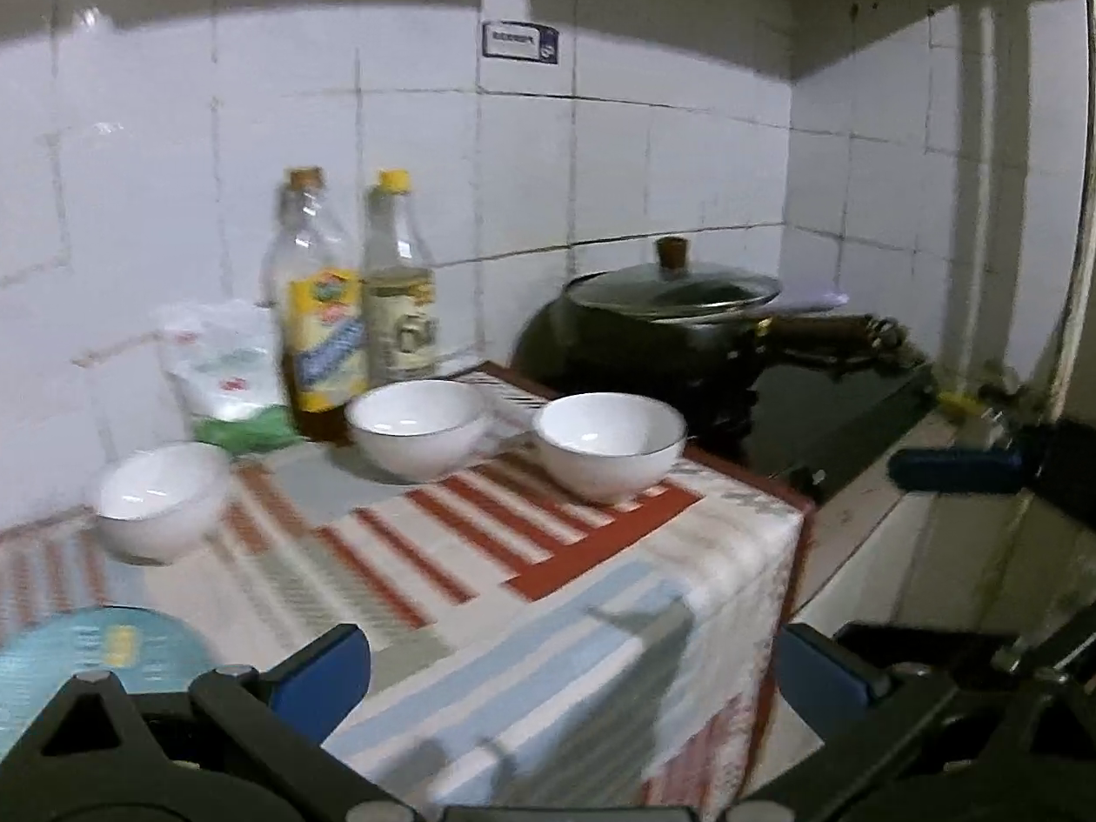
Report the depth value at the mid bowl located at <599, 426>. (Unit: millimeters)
It's 556 mm away.
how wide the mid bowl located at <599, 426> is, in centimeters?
Around 10.7 cm, I'd say.
